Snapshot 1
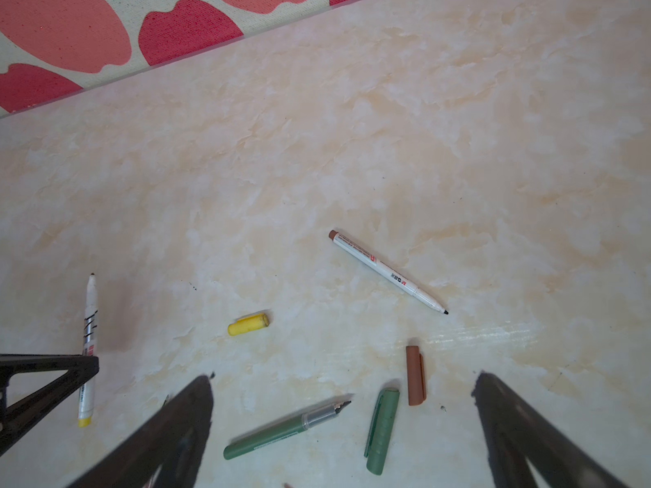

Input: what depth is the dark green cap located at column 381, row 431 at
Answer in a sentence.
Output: Looking through the camera, the dark green cap located at column 381, row 431 is about 0.223 m away.
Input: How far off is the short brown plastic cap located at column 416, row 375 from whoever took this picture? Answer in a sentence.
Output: The scene depth at the short brown plastic cap located at column 416, row 375 is 0.227 m.
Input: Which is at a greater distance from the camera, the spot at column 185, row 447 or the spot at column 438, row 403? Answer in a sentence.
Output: Checking the spot at column 185, row 447 against the spot at column 438, row 403, the farther from the camera turns out to be the spot at column 438, row 403.
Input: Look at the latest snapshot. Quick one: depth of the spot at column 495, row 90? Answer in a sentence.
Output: Seen from the camera, the spot at column 495, row 90 lies at a depth of 0.282 m.
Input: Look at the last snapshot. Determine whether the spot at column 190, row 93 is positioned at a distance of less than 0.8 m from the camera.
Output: Yes.
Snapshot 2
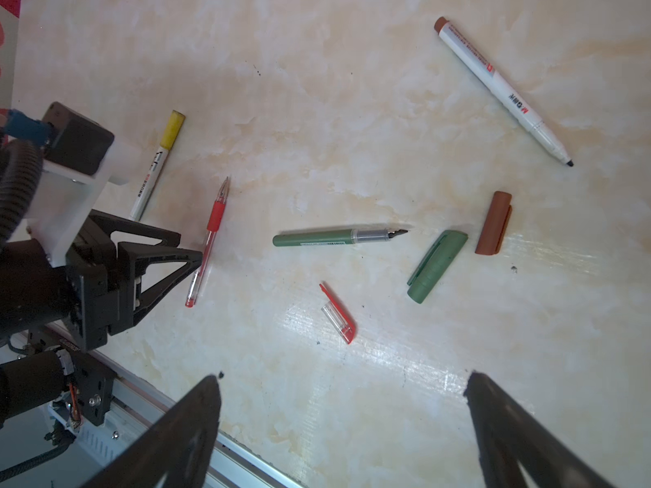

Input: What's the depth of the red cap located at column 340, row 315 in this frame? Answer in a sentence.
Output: From the lens, the red cap located at column 340, row 315 is about 0.239 m away.
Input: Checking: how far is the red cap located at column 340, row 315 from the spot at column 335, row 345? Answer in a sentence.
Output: The estimated distance from the spot at column 335, row 345 to the red cap located at column 340, row 315 is 0.026 m.
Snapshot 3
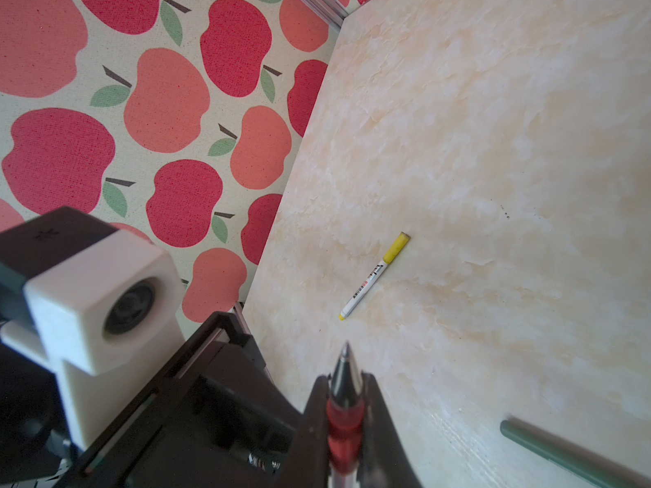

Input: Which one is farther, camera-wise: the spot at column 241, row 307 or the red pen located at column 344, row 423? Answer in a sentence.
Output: Between the red pen located at column 344, row 423 and the spot at column 241, row 307, the one that lies farther from the camera is the spot at column 241, row 307.
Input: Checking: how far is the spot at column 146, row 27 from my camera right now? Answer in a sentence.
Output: The spot at column 146, row 27 is at a depth of 0.524 m.
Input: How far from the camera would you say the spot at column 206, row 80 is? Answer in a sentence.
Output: From where the picture was taken, the spot at column 206, row 80 is about 0.590 m away.
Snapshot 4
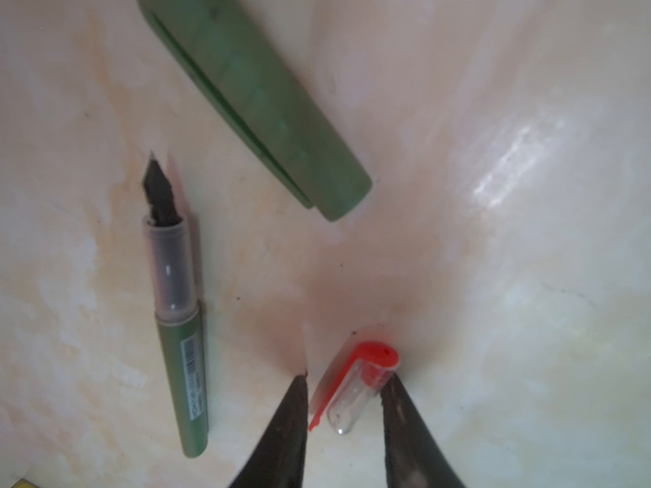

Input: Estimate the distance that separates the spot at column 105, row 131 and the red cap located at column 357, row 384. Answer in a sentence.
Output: Taking depth into account, the spot at column 105, row 131 and the red cap located at column 357, row 384 are 0.099 m apart.
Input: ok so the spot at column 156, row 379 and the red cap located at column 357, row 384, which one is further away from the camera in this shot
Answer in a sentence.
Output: In terms of distance to the camera, between the spot at column 156, row 379 and the red cap located at column 357, row 384 the larger belongs to the spot at column 156, row 379.
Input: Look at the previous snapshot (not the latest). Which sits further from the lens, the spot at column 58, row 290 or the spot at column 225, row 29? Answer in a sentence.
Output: Out of the spot at column 225, row 29 and the spot at column 58, row 290, the one further from the camera is the spot at column 225, row 29.
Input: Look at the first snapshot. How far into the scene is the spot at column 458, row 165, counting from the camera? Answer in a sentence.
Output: Along the camera's viewing axis, the spot at column 458, row 165 is 0.273 m out.
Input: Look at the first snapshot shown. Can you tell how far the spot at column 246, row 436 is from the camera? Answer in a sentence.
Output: In camera coordinates, the spot at column 246, row 436 has a depth of 0.263 m.
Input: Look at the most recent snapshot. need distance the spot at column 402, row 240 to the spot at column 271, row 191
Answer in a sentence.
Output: In the real scene, the spot at column 402, row 240 and the spot at column 271, row 191 are separated by 0.036 m, point to point.
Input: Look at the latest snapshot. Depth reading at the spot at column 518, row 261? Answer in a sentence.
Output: The spot at column 518, row 261 is at a depth of 0.066 m.
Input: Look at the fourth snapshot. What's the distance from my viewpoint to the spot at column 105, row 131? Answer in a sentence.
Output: The spot at column 105, row 131 is at a depth of 0.073 m.
